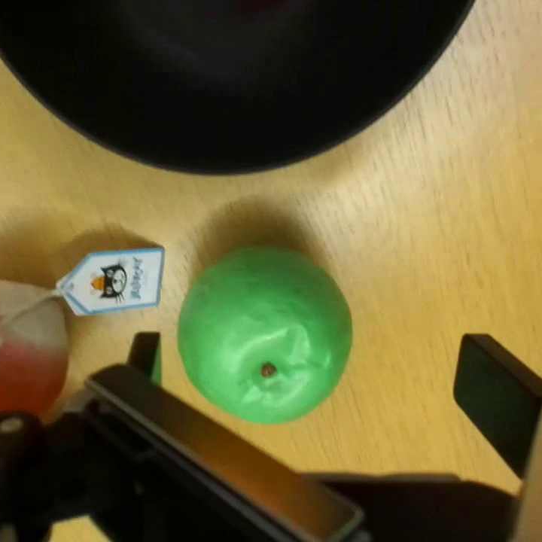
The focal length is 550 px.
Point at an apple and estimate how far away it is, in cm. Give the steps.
Location: (266, 318)
Endpoints: (193, 284), (336, 383)
Span in the image = √((336 - 193)² + (383 - 284)²) = 174 px
Actual span ≈ 7.4 cm
Distance = focal length · actual span / span in the image = 550 · 7.4 / 174 = 23.4 cm
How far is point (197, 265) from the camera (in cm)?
28.3
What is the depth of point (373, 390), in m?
0.303
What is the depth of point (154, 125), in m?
0.215
